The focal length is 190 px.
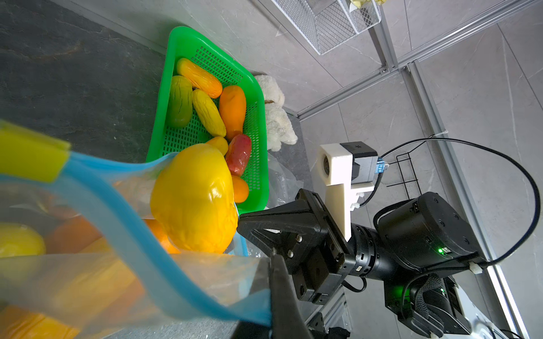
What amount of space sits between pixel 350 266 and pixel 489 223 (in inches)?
27.52

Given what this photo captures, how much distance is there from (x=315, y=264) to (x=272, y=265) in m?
0.115

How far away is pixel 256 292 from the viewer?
0.071 metres

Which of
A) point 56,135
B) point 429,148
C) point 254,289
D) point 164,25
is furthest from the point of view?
point 429,148

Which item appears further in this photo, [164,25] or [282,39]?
[282,39]

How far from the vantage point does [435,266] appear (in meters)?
0.186

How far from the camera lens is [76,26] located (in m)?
0.337

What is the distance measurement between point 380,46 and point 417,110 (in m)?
0.256

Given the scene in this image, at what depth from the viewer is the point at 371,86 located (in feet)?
2.587

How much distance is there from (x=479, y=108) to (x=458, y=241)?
673 mm

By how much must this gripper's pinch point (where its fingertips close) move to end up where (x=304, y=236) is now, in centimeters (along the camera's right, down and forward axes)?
(3.2, 1.6, 8.5)

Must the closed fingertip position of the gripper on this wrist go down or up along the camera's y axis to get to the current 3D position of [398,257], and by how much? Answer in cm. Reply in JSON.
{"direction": "down", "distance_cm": 4.1}

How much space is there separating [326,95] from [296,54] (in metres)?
0.315

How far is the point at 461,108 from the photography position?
0.608 meters

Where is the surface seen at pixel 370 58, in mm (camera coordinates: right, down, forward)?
(356, -345, 676)

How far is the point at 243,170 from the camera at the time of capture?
19.14 inches

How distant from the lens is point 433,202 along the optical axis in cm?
17.8

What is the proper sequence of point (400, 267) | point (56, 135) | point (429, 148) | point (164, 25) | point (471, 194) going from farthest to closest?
point (429, 148) → point (471, 194) → point (164, 25) → point (56, 135) → point (400, 267)

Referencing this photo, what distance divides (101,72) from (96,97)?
0.161ft

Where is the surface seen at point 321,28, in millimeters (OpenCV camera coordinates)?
(118, -295, 446)

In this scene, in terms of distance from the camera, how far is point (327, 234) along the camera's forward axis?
0.600 ft

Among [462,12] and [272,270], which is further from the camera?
[462,12]

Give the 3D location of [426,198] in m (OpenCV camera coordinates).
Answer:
(0.144, 0.032, 0.176)

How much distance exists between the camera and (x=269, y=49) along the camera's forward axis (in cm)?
55.6

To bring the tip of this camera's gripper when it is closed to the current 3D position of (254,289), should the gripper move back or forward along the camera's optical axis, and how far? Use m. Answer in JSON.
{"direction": "back", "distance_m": 0.023}

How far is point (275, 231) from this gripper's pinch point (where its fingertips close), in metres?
0.115

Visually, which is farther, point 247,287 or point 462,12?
point 462,12
